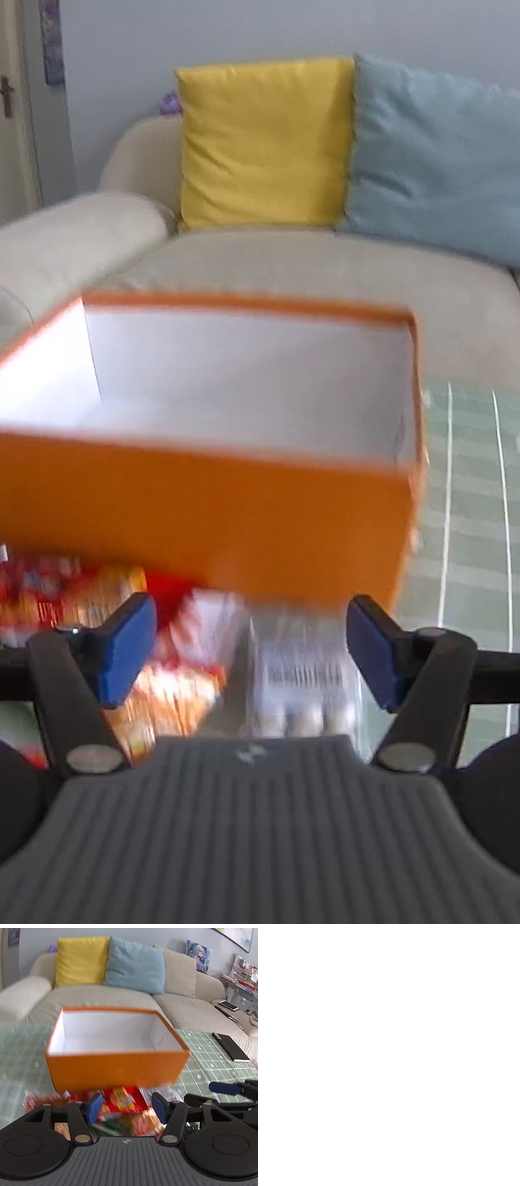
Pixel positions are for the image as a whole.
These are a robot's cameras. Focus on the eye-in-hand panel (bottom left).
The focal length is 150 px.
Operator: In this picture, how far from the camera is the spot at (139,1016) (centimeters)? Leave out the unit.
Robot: 45.5
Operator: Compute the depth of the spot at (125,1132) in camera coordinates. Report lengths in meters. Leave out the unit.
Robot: 0.248
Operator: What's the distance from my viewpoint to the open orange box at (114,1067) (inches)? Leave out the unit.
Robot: 10.7
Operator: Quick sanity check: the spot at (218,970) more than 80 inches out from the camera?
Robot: no
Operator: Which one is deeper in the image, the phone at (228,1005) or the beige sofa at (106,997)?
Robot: phone
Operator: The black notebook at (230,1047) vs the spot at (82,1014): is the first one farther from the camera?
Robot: yes
